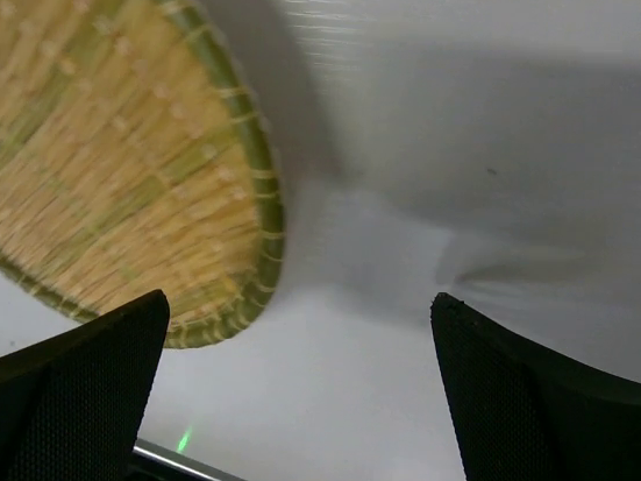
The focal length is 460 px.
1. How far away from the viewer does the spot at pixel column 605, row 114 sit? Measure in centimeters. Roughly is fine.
11 centimetres
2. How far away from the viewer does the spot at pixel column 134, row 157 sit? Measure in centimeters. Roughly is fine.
15 centimetres
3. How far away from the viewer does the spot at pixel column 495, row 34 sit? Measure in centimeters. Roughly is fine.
11 centimetres
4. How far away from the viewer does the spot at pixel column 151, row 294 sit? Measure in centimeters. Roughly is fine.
14 centimetres
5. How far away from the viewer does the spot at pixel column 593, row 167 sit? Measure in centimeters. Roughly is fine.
12 centimetres
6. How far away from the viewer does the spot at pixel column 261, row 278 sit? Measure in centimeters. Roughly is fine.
16 centimetres
